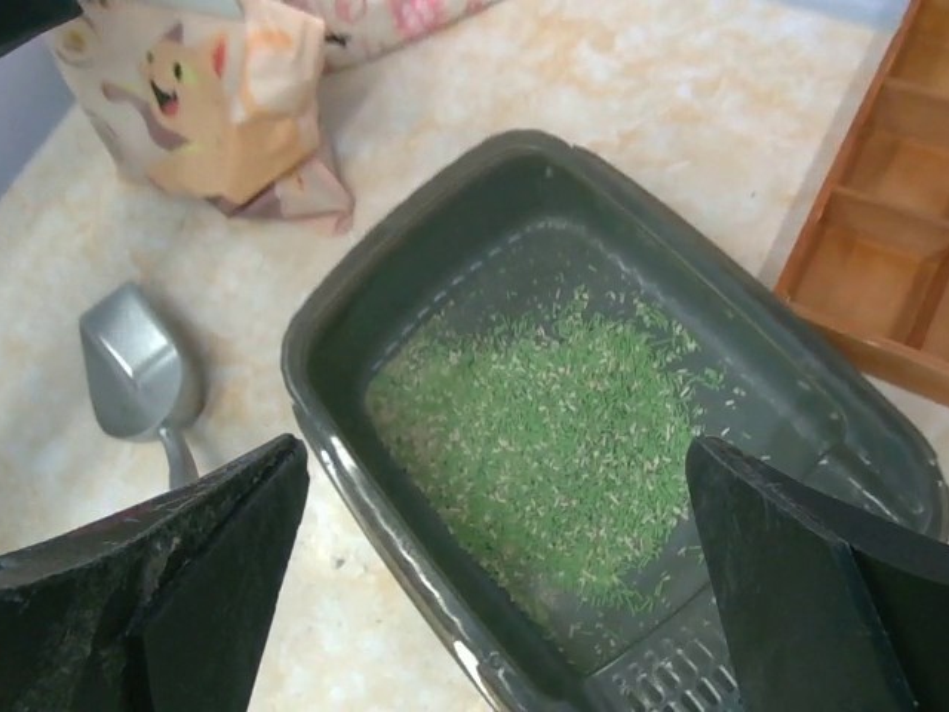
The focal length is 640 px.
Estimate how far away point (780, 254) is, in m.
0.441
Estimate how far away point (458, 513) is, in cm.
43.4
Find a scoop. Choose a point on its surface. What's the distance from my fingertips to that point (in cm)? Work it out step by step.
Where the fingertips would meet: at (500, 449), depth ≈ 14.9 cm
Scoop: at (144, 378), depth ≈ 51.7 cm
Ahead = object depth − fingertip depth = 51.7 − 14.9 = 36.8 cm
Right of the fingertips ≈ -29.9 cm
Down from the fingertips ≈ -0.5 cm
Distance = √(ahead² + right² + down²) = √(36.8² + (-29.9)² + (-0.5)²) = 47.4 cm
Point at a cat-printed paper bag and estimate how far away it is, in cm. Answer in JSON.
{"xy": [192, 82], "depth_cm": 46.4}
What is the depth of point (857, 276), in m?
0.421
